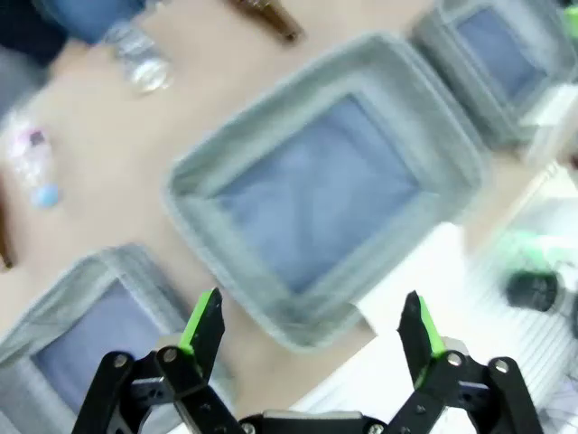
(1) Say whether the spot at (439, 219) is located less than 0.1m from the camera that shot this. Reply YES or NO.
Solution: NO
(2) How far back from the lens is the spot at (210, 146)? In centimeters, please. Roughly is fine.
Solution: 30cm
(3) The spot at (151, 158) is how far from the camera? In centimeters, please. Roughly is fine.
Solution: 39cm
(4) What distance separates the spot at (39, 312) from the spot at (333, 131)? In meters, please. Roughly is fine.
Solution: 0.41m
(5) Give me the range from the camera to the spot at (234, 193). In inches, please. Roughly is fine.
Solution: 15in
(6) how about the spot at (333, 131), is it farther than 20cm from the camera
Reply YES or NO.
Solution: YES
